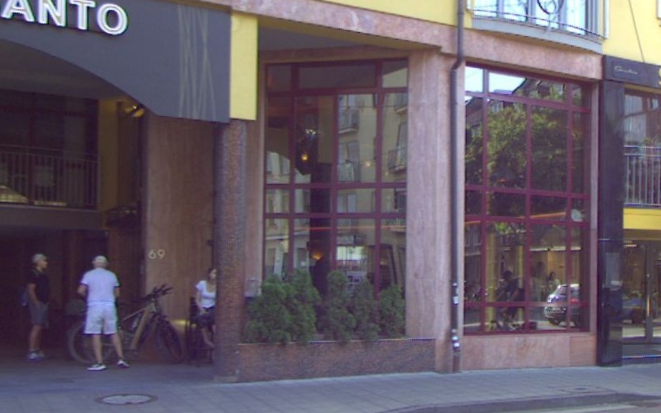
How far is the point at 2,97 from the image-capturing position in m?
19.2

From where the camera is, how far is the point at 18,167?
18175 millimetres

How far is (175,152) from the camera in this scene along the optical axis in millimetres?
15072

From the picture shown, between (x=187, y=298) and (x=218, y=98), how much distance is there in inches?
168

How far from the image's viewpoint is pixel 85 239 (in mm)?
21286

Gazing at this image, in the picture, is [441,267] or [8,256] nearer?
[441,267]

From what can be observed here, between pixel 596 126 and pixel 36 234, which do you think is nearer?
pixel 596 126

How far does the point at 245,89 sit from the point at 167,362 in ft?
14.3

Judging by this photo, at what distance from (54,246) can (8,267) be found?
7.70 metres

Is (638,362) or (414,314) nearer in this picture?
(414,314)

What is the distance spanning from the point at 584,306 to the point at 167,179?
7.73 meters

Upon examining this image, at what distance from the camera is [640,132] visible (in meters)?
15.6

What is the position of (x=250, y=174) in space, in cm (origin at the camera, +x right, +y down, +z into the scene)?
(-131, -49, 1390)

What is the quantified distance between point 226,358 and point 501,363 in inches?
178

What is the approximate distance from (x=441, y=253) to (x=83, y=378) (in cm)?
558

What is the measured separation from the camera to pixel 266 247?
51.6ft

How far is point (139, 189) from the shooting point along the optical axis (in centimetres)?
1496

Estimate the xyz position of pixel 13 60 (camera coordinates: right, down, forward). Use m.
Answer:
(-5.64, -2.49, 15.54)

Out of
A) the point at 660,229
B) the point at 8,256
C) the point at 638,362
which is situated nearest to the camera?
the point at 638,362

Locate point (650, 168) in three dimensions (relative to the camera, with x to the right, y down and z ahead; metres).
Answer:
(6.18, -0.70, 15.62)

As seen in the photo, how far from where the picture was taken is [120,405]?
941cm

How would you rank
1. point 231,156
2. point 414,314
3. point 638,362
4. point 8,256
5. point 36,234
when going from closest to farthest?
point 231,156 < point 414,314 < point 638,362 < point 36,234 < point 8,256

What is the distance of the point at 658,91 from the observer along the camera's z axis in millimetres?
15500
